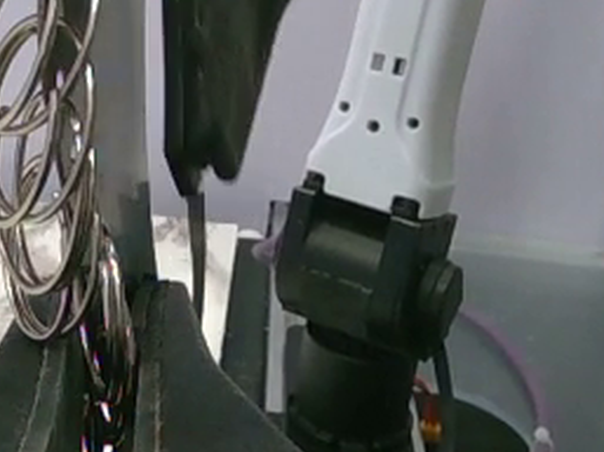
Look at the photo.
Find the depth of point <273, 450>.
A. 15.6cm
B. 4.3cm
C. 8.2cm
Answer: C
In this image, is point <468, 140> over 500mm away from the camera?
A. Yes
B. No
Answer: A
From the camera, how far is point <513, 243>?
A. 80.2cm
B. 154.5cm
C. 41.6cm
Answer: A
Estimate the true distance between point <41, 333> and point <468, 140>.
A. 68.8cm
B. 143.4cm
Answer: A
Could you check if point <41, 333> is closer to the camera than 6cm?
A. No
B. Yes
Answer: A
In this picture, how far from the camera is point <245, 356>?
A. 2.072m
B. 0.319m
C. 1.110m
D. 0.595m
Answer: D
